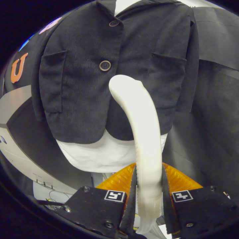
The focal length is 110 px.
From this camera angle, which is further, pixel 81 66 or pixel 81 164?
pixel 81 164

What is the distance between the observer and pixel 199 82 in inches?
14.62

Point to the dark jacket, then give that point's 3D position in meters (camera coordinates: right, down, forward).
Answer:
(82, 86), at (-0.075, -0.070, 0.187)

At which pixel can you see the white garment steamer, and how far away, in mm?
(142,139), 110 mm

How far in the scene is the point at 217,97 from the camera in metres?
0.292

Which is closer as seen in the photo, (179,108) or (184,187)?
(184,187)

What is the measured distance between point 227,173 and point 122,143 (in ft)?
1.858

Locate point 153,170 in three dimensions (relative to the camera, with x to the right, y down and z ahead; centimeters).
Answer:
(3.2, 6.1, 9.5)

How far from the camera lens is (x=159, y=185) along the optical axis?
3.36 inches

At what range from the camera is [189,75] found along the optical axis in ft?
0.724

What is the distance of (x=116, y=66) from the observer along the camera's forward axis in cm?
17.4

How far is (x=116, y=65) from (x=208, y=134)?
0.518 meters

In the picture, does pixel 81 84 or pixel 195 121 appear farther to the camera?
pixel 195 121

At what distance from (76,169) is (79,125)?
615 millimetres

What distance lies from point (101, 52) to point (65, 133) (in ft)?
0.704

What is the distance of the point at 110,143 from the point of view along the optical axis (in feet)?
0.863

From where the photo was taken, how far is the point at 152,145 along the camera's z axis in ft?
0.349

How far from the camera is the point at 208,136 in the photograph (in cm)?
38.1

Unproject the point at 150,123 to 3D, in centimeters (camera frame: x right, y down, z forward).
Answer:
(3.3, 0.5, 11.2)
